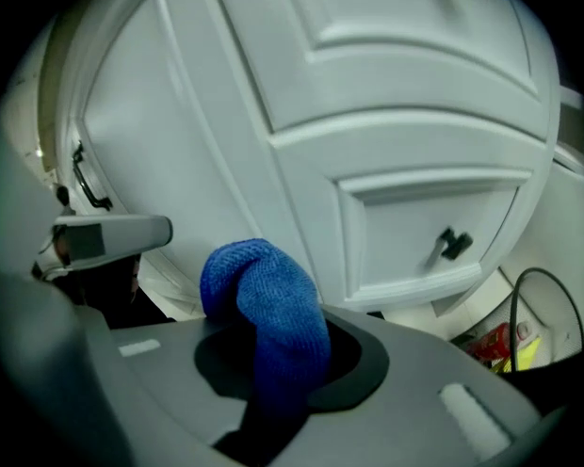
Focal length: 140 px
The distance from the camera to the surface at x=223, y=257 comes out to 62 mm.
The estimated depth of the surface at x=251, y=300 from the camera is 58 mm.
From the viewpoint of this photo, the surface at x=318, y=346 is 49 mm away.
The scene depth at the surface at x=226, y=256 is 62 mm.
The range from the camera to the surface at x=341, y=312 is 66 mm.
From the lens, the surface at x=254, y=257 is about 65 mm away.
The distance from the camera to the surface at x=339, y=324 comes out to 54 mm.
